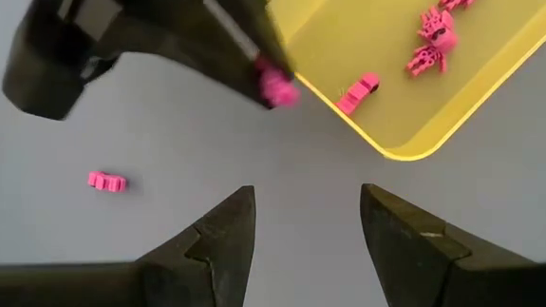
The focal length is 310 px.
distance from camera to the spot at [509, 148]: 18.9 cm
how much farther the spot at [20, 239] is than the spot at [518, 134]: 9.1 cm
the spot at [294, 207] observed depth: 21.9 cm
the spot at [234, 81] depth (from camera): 14.0 cm
the spot at [420, 196] range from camera: 20.0 cm
